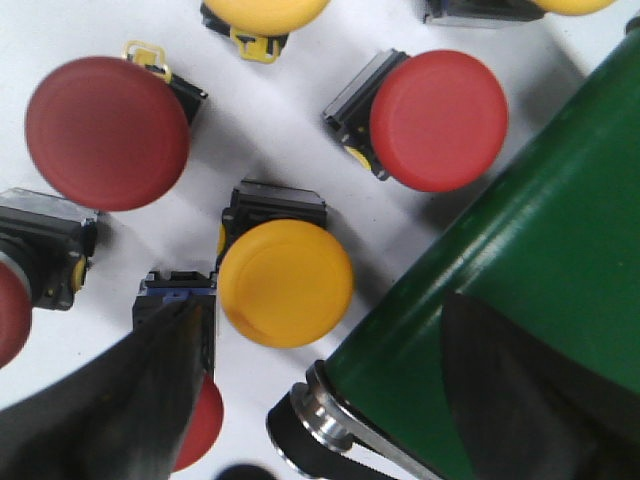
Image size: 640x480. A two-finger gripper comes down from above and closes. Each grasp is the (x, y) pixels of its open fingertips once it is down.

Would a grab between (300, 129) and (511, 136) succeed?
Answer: Yes

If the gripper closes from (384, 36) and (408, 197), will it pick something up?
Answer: Yes

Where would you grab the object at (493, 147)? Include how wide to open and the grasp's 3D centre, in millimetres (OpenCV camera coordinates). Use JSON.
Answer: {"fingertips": [[388, 206], [433, 19]], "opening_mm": 61, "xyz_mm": [29, -33, 161]}

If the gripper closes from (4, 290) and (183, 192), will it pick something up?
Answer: No

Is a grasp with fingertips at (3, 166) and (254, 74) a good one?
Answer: Yes

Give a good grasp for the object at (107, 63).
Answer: [[86, 24], [177, 219]]

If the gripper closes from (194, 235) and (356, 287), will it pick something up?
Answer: Yes

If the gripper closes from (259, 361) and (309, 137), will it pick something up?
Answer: Yes

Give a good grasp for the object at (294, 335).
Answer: [[190, 271], [372, 239]]

